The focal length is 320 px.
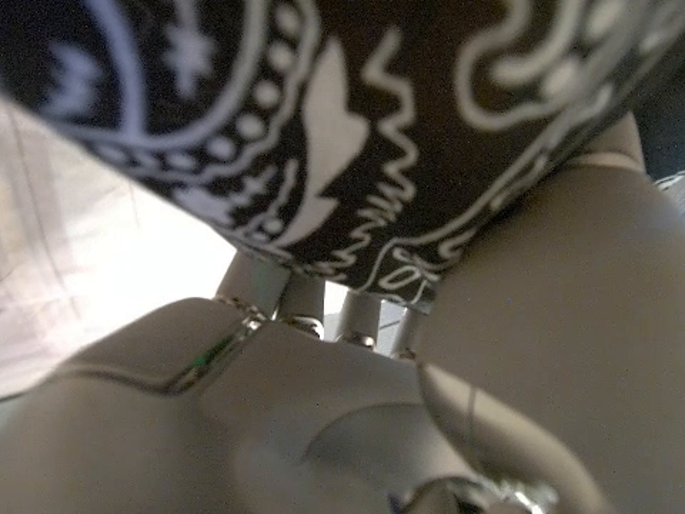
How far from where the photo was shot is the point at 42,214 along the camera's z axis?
1.558ft

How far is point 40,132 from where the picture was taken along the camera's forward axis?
1.451 ft

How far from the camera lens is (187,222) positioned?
527mm

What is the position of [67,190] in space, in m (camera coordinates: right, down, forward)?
(-0.341, -0.076, 0.470)

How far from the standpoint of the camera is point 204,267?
0.609 meters

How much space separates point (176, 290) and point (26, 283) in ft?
0.577

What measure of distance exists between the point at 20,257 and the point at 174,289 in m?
0.184

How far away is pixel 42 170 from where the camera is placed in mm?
457

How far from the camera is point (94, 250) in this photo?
0.509 metres

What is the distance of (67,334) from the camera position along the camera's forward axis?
58.8cm

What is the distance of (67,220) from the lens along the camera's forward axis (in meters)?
0.484

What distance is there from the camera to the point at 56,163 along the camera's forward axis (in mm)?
456

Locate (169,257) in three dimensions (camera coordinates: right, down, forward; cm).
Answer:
(-26.9, 0.2, 55.9)

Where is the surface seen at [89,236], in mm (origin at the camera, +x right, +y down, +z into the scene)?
(-338, -25, 498)
